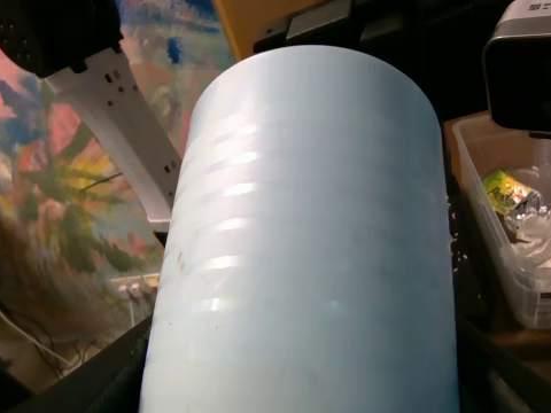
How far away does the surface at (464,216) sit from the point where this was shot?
20.8 inches
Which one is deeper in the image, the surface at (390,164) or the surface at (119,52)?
the surface at (119,52)
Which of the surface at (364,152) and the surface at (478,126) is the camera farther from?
the surface at (478,126)
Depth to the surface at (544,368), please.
13.3 inches
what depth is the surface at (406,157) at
2.8 inches
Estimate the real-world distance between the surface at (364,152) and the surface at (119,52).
14.3 inches
